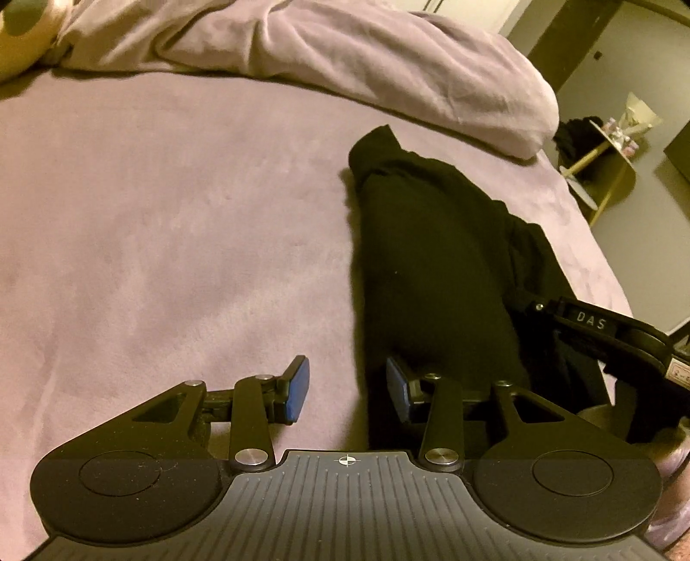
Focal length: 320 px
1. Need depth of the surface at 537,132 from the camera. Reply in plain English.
It's roughly 18.5 in from the lens.
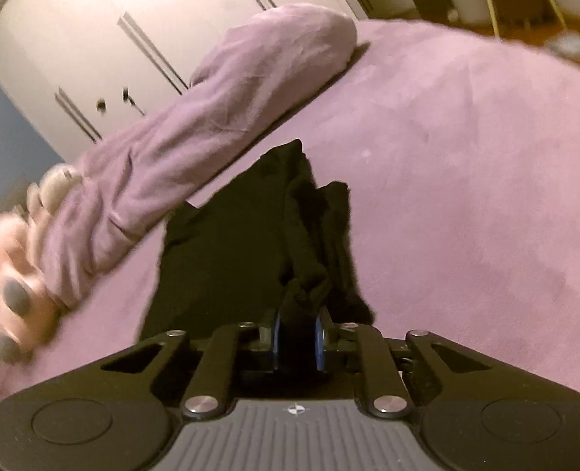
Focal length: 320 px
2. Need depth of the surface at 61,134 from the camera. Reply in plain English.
It's roughly 78.8 in from the lens.
